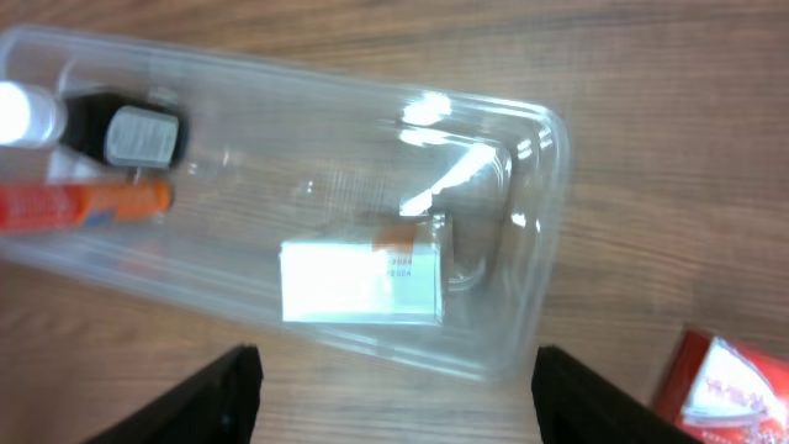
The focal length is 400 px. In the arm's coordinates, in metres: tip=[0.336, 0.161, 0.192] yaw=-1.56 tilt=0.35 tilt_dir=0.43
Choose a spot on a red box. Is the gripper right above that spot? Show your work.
Red box: pixel (721, 398)
Where the gripper would land: (421, 275)
Error right in the image ≈ 0.177 m
Error up in the image ≈ -0.089 m
Image right, in the arm's axes = (cos(yaw), sin(yaw)) = (cos(-1.56), sin(-1.56)) = (0.011, -1.000)
Image up, in the arm's axes = (-sin(yaw), cos(yaw)) = (1.000, 0.011)
Move = error right * image right + error up * image up = 0.177 * (0.011, -1.000) + (-0.089) * (1.000, 0.011) = (-0.087, -0.178) m
New position = tip + move = (0.336, 0.161) + (-0.087, -0.178) = (0.249, -0.017) m
Length of the move = sqrt((-0.087)^2 + (-0.178)^2) = 0.198 m
Lined up (within 0.02 m)? 0.198 >= 0.02, so no
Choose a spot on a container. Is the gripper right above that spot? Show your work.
Container: pixel (322, 149)
Where the gripper would land: (421, 275)
Error right in the image ≈ -0.083 m
Error up in the image ≈ 0.064 m
Image right, in the arm's axes = (cos(yaw), sin(yaw)) = (cos(-1.56), sin(-1.56)) = (0.011, -1.000)
Image up, in the arm's axes = (-sin(yaw), cos(yaw)) = (1.000, 0.011)
Move = error right * image right + error up * image up = -0.083 * (0.011, -1.000) + 0.064 * (1.000, 0.011) = (0.063, 0.084) m
New position = tip + move = (0.336, 0.161) + (0.063, 0.084) = (0.399, 0.245) m
Length of the move = sqrt(0.063^2 + 0.084^2) = 0.105 m
Lined up (within 0.02 m)? 0.105 >= 0.02, so no
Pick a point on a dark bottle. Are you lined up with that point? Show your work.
Dark bottle: pixel (127, 131)
Where the gripper would land: (421, 275)
Error right in the image ≈ -0.199 m
Error up in the image ≈ 0.074 m
Image right, in the arm's axes = (cos(yaw), sin(yaw)) = (cos(-1.56), sin(-1.56)) = (0.011, -1.000)
Image up, in the arm's axes = (-sin(yaw), cos(yaw)) = (1.000, 0.011)
Move = error right * image right + error up * image up = -0.199 * (0.011, -1.000) + 0.074 * (1.000, 0.011) = (0.072, 0.200) m
New position = tip + move = (0.336, 0.161) + (0.072, 0.200) = (0.408, 0.361) m
Length of the move = sqrt(0.072^2 + 0.200^2) = 0.213 m
Lined up (within 0.02 m)? 0.213 >= 0.02, so no
